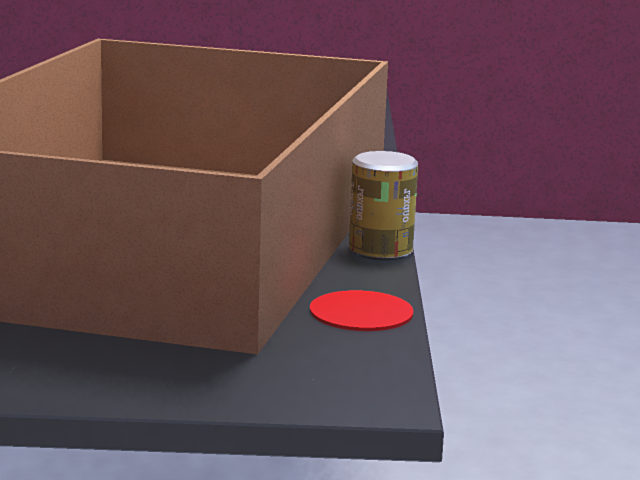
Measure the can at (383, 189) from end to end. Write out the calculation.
True span ≈ 12.3 cm
Opposite edges: (380, 259), (385, 151)
Span in the image = √((385 − 380)² + (259 − 151)²) = 108 px
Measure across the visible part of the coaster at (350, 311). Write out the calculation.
True span ≈ 10.4 cm
Opposite edges: (310, 311), (412, 311)
Span in the image = 412 − 310 = 102 px
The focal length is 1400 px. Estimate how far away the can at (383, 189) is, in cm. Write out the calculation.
Depth = focal length × true span ÷ span in the image = 1400 × 12.3 ÷ 108 = 159.4 cm
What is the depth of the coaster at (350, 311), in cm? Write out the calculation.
Depth = focal length × true span ÷ span in the image = 1400 × 10.4 ÷ 102 = 142.7 cm
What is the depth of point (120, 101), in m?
1.910
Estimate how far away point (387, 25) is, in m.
4.240
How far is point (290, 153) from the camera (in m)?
1.352
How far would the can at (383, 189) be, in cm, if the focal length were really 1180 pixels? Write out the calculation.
Depth = focal length × true span ÷ span in the image = 1180 × 12.3 ÷ 108 = 134.4 cm
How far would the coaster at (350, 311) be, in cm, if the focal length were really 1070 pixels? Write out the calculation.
Depth = focal length × true span ÷ span in the image = 1070 × 10.4 ÷ 102 = 109.1 cm
